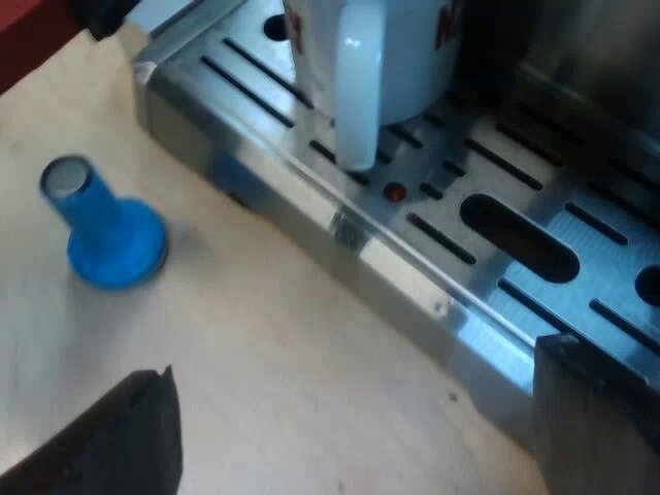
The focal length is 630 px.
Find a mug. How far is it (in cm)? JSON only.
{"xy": [374, 61], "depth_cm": 21.7}
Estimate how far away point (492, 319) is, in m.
0.260
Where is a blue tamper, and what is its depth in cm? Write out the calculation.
Location: (118, 241)
Edge pixels: (40, 185), (155, 271)
Size in pixels = √((155 - 40)² + (271 - 185)²) = 144 px
Real size ≈ 7.3 cm
Depth = focal length × real size / size in pixels = 630 × 7.3 / 144 = 31.9 cm
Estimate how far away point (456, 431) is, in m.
0.295
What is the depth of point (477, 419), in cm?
29.7
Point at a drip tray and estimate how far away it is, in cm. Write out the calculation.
Location: (498, 229)
Edge pixels: (349, 284), (523, 74)
Size in pixels = √((523 - 349)² + (284 - 74)²) = 273 px
Real size ≈ 13.3 cm
Depth = focal length × real size / size in pixels = 630 × 13.3 / 273 = 30.7 cm
